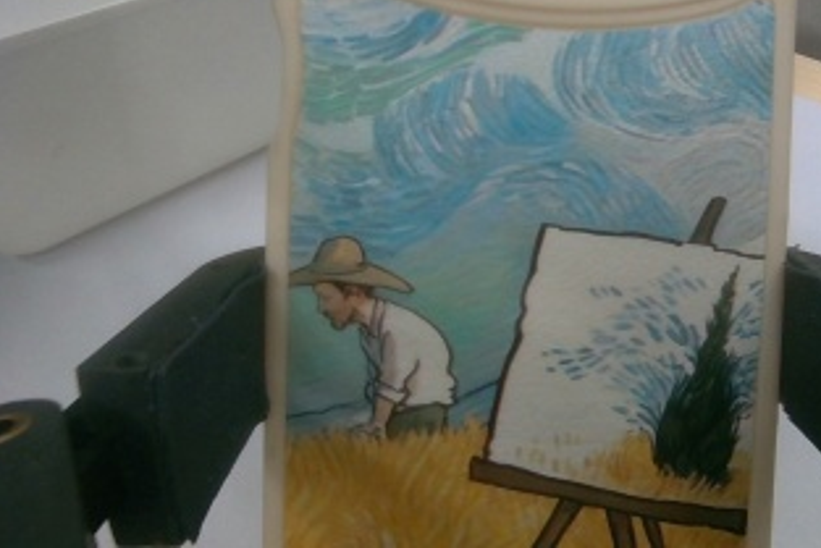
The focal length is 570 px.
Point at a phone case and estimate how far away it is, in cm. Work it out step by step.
Location: (528, 166)
Edge pixels: (271, 230), (783, 236)
Size in the image = sqrt((783 - 271)^2 + (236 - 230)^2) = 512 px
Physical size ≈ 7.2 cm
Distance from the camera = focal length * physical size / size in the image = 570 * 7.2 / 512 = 8.0 cm
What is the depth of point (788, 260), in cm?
8.3
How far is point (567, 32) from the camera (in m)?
0.076
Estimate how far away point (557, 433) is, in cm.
7.6
